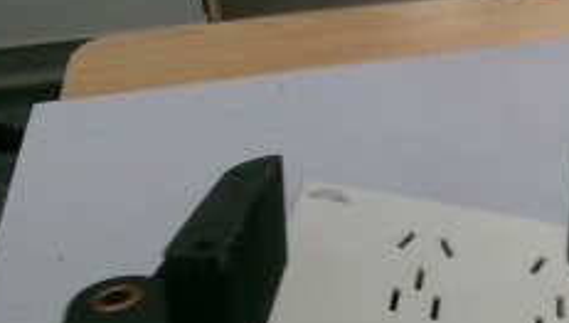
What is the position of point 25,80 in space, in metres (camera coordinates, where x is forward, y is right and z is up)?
(1.480, -0.646, 0.207)

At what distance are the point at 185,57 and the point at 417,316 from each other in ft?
0.801

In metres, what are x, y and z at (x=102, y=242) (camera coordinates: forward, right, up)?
(0.223, -0.070, -0.032)

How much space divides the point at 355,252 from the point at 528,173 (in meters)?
0.102

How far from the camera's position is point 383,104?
27.0cm

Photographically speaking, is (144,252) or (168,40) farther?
(168,40)

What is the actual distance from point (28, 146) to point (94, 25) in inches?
47.67

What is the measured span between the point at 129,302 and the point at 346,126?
199 mm

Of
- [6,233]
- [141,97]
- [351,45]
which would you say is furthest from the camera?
[351,45]

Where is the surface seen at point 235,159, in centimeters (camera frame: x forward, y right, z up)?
(25.1, -2.1, 0.1)

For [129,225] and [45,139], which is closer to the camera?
[129,225]

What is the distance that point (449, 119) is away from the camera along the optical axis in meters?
0.258

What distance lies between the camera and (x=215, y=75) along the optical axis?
333 mm

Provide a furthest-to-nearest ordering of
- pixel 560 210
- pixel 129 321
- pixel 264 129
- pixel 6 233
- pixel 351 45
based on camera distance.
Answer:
pixel 351 45, pixel 264 129, pixel 6 233, pixel 560 210, pixel 129 321

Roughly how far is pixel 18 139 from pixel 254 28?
1.063 meters

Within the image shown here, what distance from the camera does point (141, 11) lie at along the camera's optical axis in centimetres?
136.4

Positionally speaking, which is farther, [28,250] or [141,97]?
[141,97]

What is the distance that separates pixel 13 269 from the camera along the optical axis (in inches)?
8.59

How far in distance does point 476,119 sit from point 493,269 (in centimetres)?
11.0

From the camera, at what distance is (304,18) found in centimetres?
37.7

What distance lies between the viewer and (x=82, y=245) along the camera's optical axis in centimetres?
22.3

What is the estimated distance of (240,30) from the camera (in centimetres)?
36.9

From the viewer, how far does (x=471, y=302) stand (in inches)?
6.23
